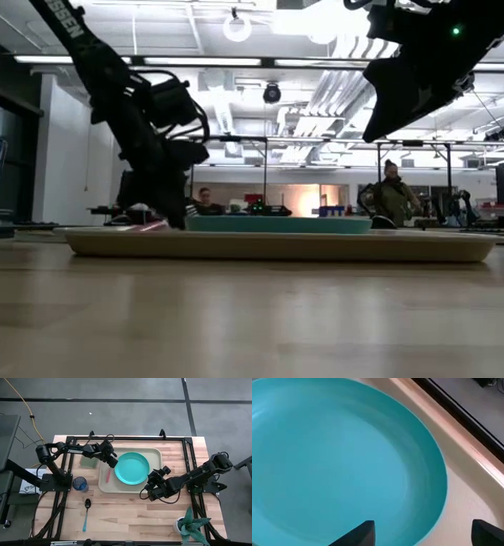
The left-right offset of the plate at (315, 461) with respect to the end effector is 112 millimetres to the left.
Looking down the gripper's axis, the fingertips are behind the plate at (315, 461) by 157 millimetres.
